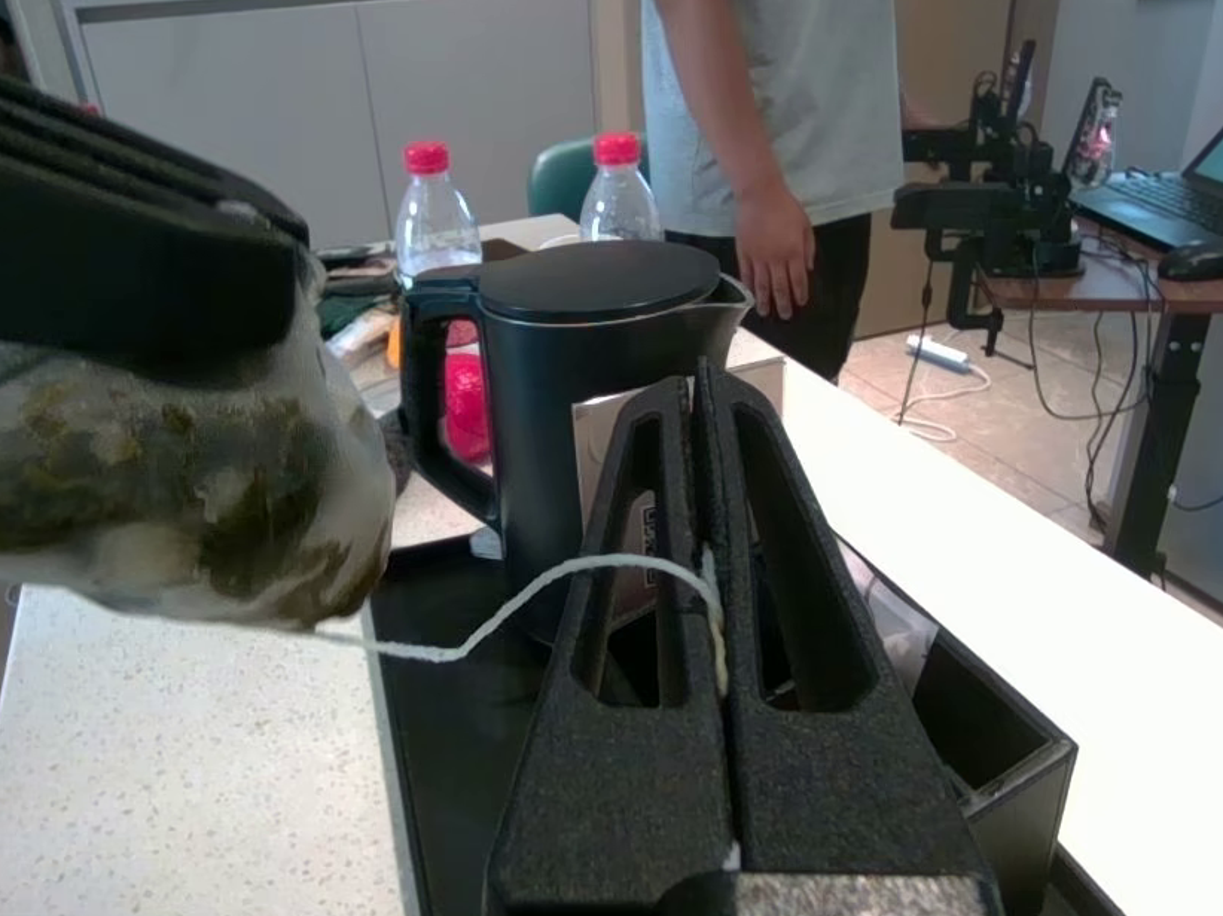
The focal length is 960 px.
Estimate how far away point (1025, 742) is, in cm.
32.8
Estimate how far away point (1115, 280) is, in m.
1.092
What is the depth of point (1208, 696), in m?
0.449
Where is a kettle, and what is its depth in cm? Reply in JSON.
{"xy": [601, 314], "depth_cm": 42.3}
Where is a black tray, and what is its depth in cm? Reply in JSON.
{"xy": [456, 704], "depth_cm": 48.0}
